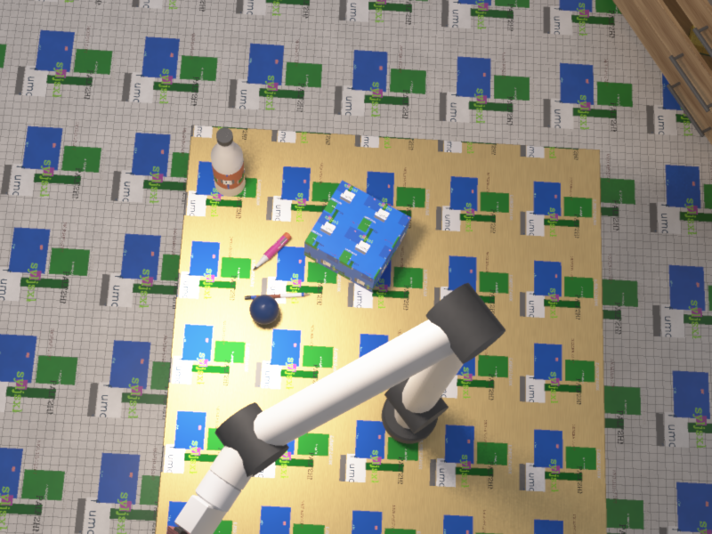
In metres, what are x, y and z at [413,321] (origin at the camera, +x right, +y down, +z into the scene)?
(0.110, 0.105, 2.420)

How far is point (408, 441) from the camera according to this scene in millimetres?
2326

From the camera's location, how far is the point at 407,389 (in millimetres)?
2139

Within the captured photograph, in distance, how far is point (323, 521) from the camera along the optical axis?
2.296 meters

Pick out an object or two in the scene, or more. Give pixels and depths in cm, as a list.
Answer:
- ball (263, 309): 235.4 cm

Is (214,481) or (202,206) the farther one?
(202,206)

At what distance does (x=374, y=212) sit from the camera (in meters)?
2.393

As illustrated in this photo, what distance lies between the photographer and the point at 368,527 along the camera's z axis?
7.536ft

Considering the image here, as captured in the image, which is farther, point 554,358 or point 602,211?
point 602,211

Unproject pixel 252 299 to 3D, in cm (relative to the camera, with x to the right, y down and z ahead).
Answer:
(-19.9, 6.2, 241.3)

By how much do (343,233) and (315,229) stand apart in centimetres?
5.4

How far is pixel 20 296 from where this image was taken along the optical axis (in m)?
3.089

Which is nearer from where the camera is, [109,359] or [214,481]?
[214,481]

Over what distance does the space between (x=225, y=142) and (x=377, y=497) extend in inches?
27.68

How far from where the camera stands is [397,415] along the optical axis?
2.292 m

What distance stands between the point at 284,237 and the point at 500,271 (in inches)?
16.80

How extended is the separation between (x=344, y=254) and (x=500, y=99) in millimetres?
1119

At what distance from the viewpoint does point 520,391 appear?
2389 millimetres
